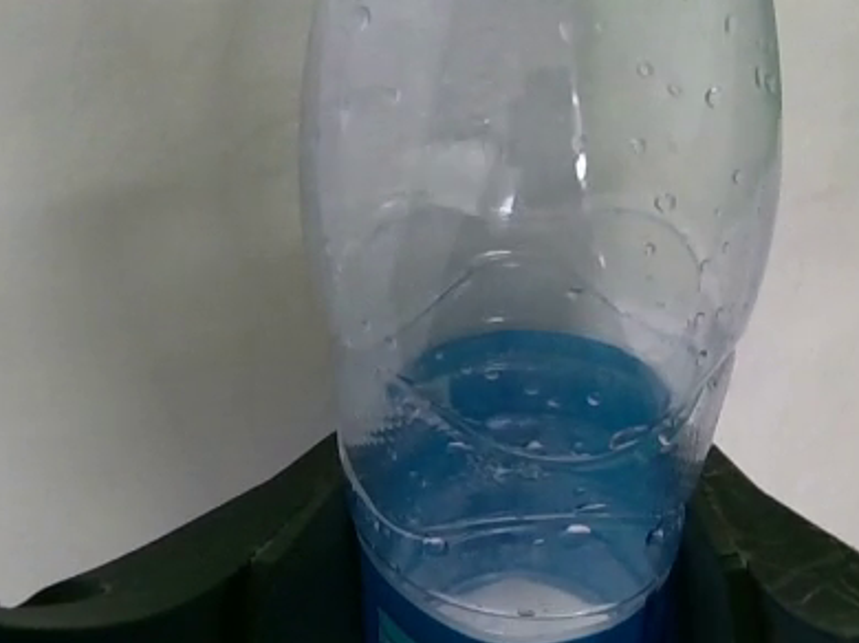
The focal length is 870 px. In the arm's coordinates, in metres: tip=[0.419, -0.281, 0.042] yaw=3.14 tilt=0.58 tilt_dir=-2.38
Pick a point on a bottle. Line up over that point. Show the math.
Bottle: at (540, 243)
Going straight down, the gripper lands at: (469, 362)
Gap right in the picture ≈ 0.014 m
Gap up in the picture ≈ 0.024 m
Picture right, in the arm's axes = (cos(yaw), sin(yaw)) = (cos(3.14), sin(3.14)) = (-1.000, 0.002)
Picture up, in the arm's axes = (-sin(yaw), cos(yaw)) = (-0.002, -1.000)
Move = gap right × picture right + gap up × picture up = 0.014 × (-1.000, 0.002) + 0.024 × (-0.002, -1.000) = (-0.014, -0.024) m
Goal = tip + move = (0.419, -0.281) + (-0.014, -0.024) = (0.405, -0.305) m
Distance to move = √((-0.014)² + (-0.024)²) = 0.028 m
Lined up to begin with (within 0.02 m)? 0.028 ≥ 0.02, so no
